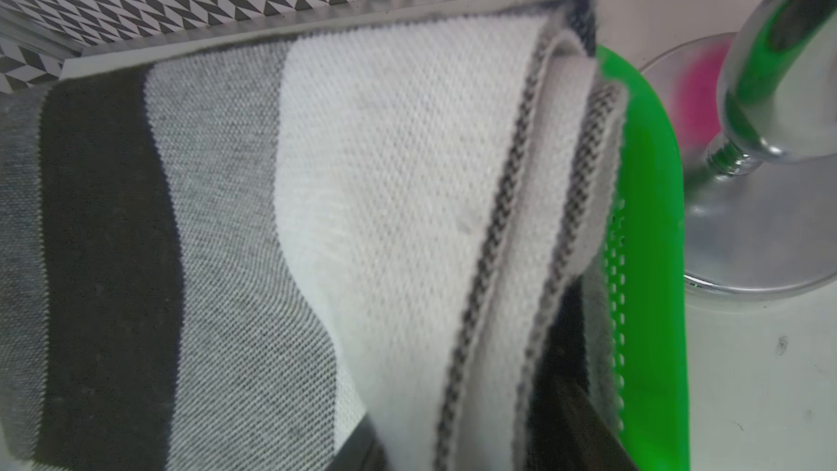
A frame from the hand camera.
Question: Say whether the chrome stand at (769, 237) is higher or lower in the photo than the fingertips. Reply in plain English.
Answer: In the photo, the chrome stand at (769, 237) appears higher than the fingertips.

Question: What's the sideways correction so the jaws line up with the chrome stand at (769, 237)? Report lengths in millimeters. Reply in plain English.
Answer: The left-right offset of the chrome stand at (769, 237) with respect to the end effector is 169 millimeters right.

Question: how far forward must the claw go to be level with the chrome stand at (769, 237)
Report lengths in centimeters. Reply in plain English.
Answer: Only counting the approach direction, the chrome stand at (769, 237) is forward of the fingertip plane by 8.5 centimeters.

